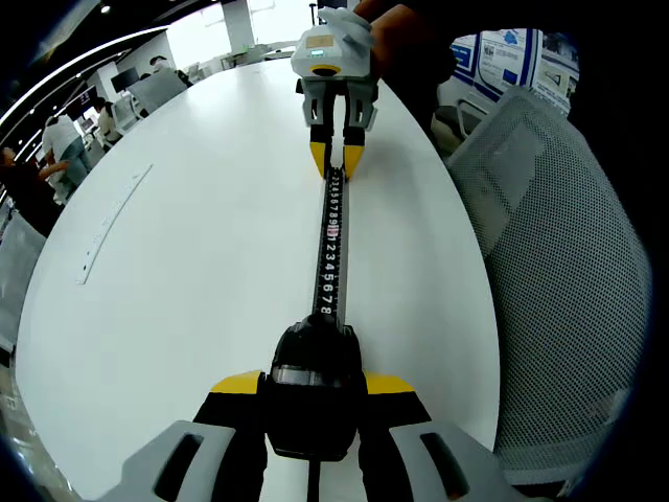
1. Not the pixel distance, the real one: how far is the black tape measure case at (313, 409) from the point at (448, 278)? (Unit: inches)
around 7.3in
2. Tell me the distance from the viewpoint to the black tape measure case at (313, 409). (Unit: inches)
around 3.0in
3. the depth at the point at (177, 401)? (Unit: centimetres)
around 14.7cm
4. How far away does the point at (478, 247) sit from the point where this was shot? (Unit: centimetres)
around 21.3cm
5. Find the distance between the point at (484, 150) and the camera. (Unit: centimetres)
around 22.0cm
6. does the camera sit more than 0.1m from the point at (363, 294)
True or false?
true
